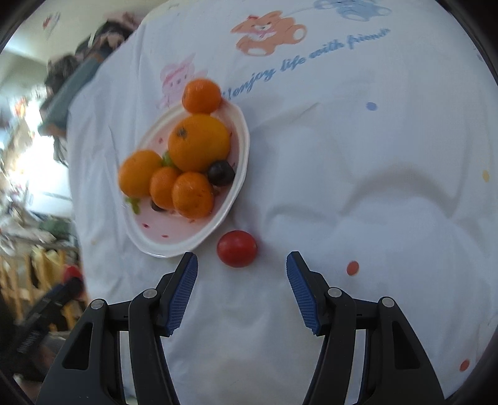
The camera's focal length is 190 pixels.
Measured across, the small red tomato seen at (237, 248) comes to 3.4 cm.
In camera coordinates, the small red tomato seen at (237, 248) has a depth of 14.6 cm.
